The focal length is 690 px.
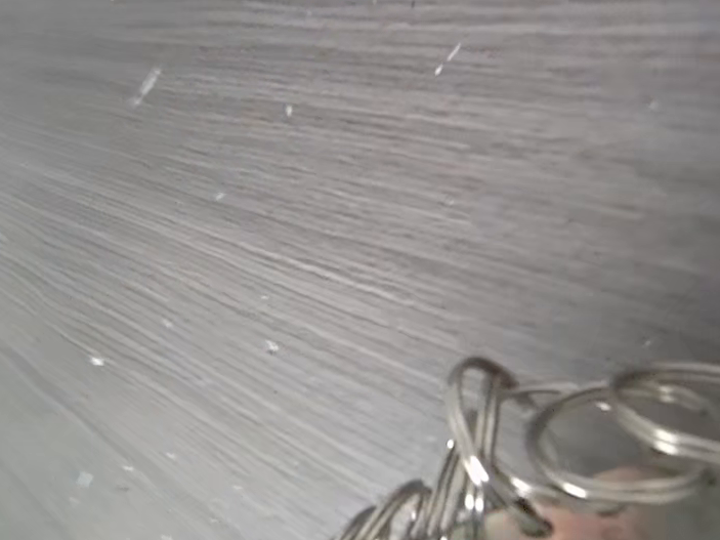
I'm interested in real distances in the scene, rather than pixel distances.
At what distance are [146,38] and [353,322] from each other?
143mm

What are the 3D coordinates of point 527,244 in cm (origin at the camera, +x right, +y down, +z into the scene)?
(3.9, -0.5, 16.4)

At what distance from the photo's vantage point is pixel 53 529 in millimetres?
341

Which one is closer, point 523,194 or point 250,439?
point 523,194

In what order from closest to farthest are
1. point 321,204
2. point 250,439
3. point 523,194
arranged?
point 523,194
point 321,204
point 250,439

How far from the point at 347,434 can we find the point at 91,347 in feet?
0.512

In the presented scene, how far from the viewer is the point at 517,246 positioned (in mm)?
166

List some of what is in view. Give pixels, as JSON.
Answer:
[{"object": "small silver rings", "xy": [611, 435]}]

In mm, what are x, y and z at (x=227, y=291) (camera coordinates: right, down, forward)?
(-47, 8, 239)

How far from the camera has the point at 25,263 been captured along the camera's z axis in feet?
1.146

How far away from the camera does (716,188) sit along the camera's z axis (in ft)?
0.452

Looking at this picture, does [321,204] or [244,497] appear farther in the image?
[244,497]

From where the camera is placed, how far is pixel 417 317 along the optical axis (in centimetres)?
18.6

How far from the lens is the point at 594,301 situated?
0.506 feet

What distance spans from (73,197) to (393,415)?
0.649 feet

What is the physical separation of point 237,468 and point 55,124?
182 millimetres

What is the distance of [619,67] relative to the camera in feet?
0.488

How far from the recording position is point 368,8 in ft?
0.632
